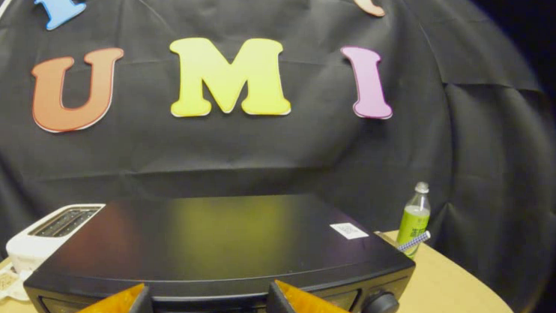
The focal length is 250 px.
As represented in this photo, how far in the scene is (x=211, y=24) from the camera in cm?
67.9

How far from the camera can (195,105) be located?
62.8cm

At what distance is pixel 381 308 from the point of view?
0.479 ft

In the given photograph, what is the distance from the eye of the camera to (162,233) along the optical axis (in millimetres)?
190

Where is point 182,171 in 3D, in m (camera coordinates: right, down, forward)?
(-0.238, 0.039, 0.583)

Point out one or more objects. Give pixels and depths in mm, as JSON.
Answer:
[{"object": "oven", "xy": [214, 251], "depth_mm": 172}]

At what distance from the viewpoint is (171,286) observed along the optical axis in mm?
120

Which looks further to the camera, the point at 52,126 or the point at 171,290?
the point at 52,126

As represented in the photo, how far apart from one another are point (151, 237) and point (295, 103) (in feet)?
2.01

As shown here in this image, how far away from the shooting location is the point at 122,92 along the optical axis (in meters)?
0.57

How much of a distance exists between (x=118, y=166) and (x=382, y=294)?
0.63m

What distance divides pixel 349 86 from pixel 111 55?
0.74m

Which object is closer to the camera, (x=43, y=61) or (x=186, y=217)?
(x=186, y=217)

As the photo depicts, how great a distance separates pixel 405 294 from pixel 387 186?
0.50m

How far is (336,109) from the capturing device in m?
0.74

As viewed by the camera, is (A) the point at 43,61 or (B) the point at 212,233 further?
(A) the point at 43,61

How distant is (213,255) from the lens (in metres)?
0.16

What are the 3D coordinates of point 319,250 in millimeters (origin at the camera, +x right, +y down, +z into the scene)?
(38, 84, 187)
